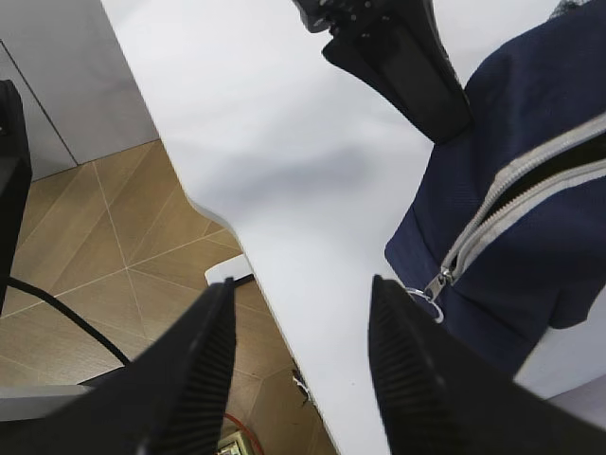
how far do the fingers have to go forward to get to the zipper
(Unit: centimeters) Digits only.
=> 7.5
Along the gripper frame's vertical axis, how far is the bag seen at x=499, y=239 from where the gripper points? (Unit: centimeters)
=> down 2.1
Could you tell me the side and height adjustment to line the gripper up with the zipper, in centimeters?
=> right 10.9 and up 1.4
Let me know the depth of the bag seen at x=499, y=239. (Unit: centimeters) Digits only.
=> 20.1
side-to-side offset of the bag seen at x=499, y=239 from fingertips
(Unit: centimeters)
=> right 8.7
